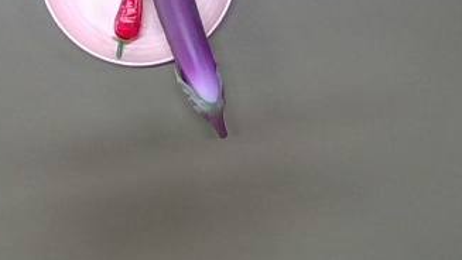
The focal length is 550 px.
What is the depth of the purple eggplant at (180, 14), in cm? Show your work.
Actual span ~ 3.6 cm
Endpoints: (160, 20), (197, 11)
Span in the image = sqrt((197 - 160)**2 + (20 - 11)**2) = 38 px
Distance = focal length * actual span / span in the image = 550 * 3.6 / 38 = 52.1 cm
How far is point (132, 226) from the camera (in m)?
0.60
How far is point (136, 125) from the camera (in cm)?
58.7
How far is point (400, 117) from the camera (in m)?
0.58
